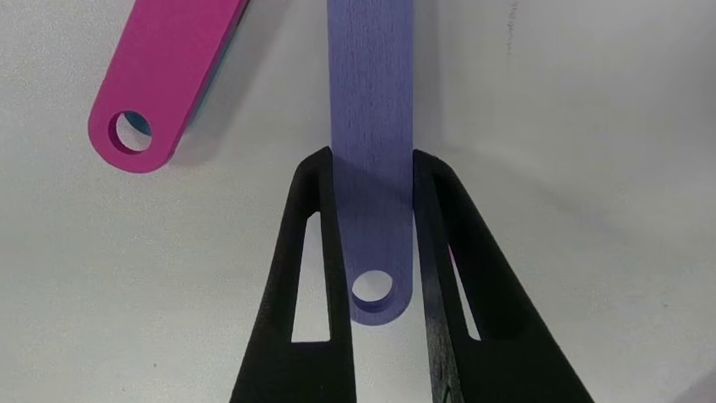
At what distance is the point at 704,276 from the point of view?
0.462 feet

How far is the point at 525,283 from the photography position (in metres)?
0.141

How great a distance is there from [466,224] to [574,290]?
0.055 meters

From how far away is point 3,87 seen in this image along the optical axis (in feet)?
0.411

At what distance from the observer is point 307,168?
115 mm

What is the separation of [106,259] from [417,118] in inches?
3.42

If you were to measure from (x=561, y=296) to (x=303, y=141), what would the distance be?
7.7cm

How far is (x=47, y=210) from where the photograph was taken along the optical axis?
0.134 meters

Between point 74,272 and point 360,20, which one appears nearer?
point 360,20

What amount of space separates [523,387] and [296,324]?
0.267ft

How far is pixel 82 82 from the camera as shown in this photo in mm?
125

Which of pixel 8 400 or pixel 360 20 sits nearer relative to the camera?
pixel 360 20

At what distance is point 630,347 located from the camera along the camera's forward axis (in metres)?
0.147

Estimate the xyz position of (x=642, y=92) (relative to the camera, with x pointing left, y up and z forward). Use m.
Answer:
(-0.066, 0.025, 0.127)

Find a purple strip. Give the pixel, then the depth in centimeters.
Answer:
(370, 60), 10.9 centimeters

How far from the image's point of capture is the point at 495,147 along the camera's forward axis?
13.1cm

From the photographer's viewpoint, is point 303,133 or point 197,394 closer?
point 303,133

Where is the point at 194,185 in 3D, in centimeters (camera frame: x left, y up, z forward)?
(4.0, 0.4, 13.3)
